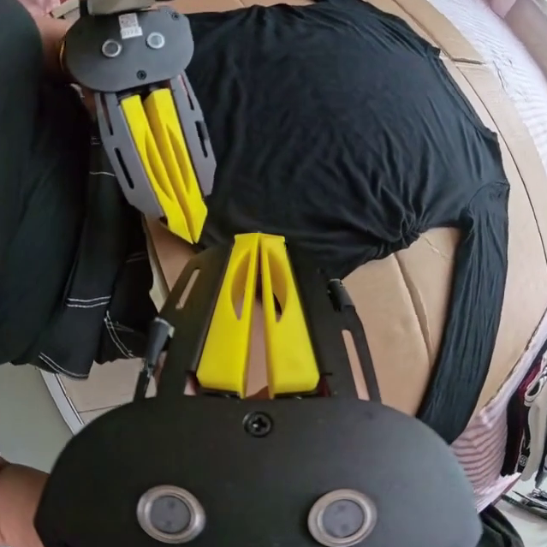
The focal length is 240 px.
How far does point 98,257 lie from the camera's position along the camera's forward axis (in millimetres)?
297

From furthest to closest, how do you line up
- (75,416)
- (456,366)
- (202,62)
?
(75,416) → (456,366) → (202,62)

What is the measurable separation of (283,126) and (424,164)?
0.281 meters

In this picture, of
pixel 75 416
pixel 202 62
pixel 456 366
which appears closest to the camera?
pixel 202 62

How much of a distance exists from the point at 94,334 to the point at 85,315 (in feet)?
0.150

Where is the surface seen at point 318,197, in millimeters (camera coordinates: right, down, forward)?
(69, -112, 343)

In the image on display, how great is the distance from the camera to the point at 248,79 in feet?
1.088

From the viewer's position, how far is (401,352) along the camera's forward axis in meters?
0.363

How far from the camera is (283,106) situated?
340 mm

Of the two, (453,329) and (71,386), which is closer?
(453,329)

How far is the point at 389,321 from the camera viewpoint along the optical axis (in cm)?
36.1

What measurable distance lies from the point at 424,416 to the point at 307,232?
15.93 inches

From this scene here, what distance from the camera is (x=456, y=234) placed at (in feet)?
1.294

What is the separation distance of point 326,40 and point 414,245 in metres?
0.473

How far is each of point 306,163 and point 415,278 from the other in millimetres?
263

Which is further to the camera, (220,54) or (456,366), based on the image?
(456,366)

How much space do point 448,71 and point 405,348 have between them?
76.0 cm

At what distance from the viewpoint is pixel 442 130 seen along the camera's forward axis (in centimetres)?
39.8

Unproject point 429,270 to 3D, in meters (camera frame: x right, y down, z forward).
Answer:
(0.275, 0.004, 0.377)

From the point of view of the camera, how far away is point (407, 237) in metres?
0.346

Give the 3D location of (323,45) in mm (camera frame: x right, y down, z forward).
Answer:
(117, -475, 356)

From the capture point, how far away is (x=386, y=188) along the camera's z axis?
358 millimetres

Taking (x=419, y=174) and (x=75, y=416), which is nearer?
(x=419, y=174)
